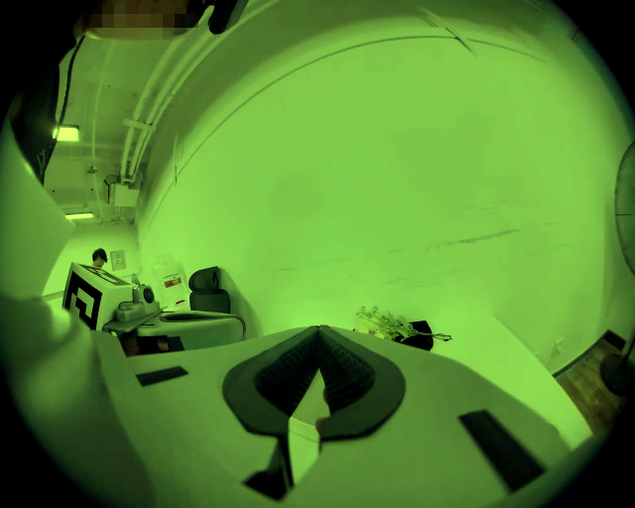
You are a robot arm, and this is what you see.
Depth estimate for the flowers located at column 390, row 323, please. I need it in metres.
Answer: 0.465 metres
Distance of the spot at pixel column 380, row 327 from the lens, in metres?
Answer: 0.454 metres
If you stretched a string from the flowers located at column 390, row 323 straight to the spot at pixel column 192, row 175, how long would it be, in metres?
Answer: 1.721 metres
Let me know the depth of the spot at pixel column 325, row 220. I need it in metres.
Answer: 0.589 metres
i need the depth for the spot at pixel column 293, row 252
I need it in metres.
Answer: 0.666 metres
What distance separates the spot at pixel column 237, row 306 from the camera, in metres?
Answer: 0.895 metres
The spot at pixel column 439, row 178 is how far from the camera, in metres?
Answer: 0.407 metres
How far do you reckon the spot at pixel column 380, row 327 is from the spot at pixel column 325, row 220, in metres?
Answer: 0.445 metres
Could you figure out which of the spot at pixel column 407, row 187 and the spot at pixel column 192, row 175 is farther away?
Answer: The spot at pixel column 192, row 175
